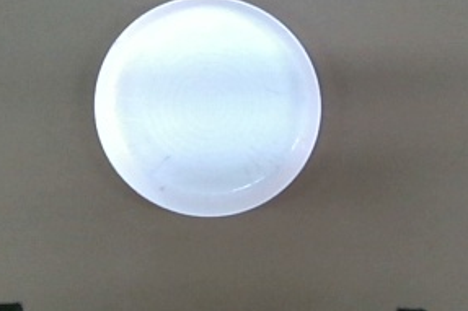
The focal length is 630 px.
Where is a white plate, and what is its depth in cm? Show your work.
Position in the image: (207, 98)
Endpoints: (128, 27), (286, 185)
Size in the image = √((286 − 128)² + (185 − 27)²) = 223 px
Real size ≈ 18.4 cm
Depth = focal length × real size / size in the image = 630 × 18.4 / 223 = 52.0 cm
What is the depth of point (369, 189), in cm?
54.7
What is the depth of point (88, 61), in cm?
52.4
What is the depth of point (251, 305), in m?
0.57
